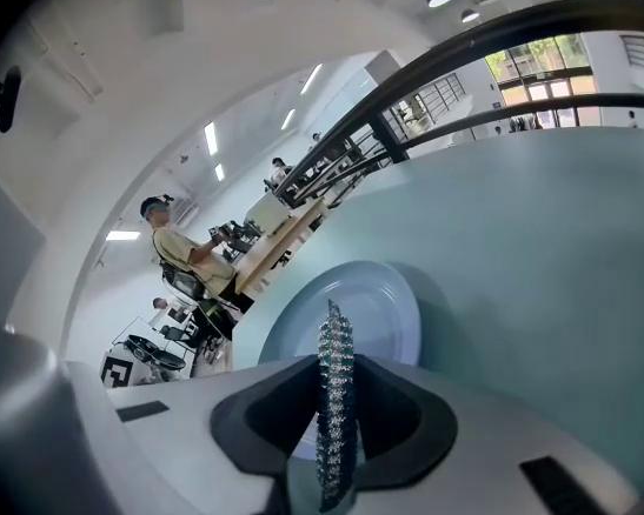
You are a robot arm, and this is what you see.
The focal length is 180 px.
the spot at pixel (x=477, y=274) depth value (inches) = 6
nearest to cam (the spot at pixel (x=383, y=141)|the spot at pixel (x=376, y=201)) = spot at pixel (x=376, y=201)
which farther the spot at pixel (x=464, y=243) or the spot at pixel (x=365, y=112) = spot at pixel (x=365, y=112)
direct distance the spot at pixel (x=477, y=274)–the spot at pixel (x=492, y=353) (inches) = 3
